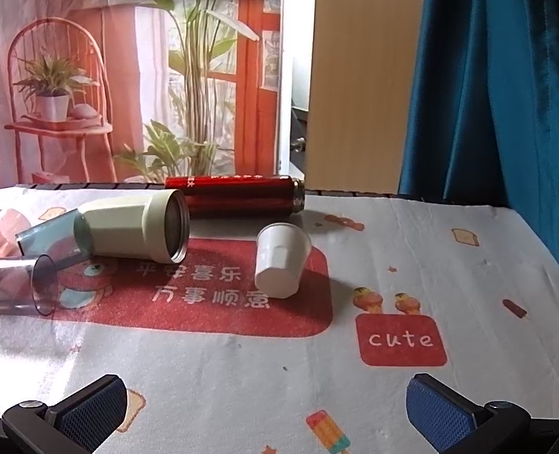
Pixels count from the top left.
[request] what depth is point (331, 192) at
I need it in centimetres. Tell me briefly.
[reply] It's roughly 71.0 cm from the lens.
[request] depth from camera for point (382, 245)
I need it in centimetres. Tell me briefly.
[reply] Roughly 57.9 cm from the viewpoint.
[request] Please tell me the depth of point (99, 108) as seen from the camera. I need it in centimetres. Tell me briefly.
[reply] It's about 112.5 cm away.
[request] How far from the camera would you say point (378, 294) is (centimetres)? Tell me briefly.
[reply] It's 48.8 cm away.
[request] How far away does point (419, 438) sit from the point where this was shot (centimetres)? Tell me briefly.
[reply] It's roughly 32.1 cm from the lens.
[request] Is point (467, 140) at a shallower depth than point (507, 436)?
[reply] no
